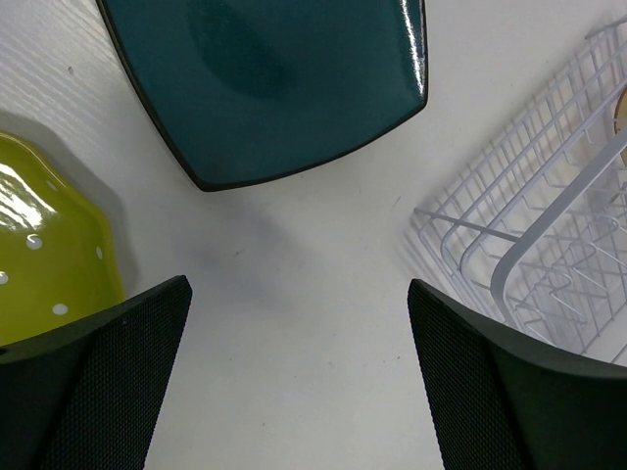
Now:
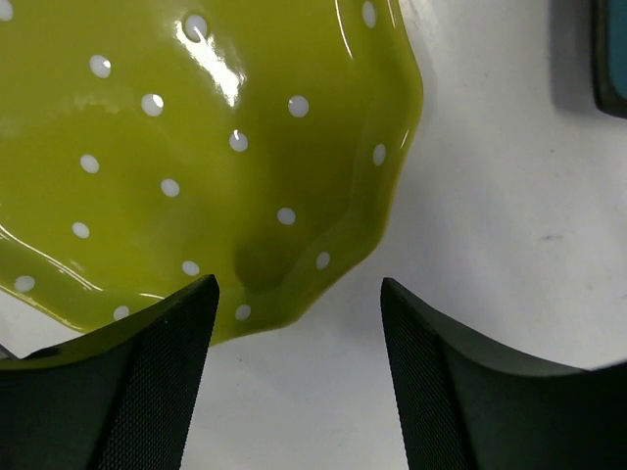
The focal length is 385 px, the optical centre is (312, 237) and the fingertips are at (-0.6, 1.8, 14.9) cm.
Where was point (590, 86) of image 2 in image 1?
[191, 181]
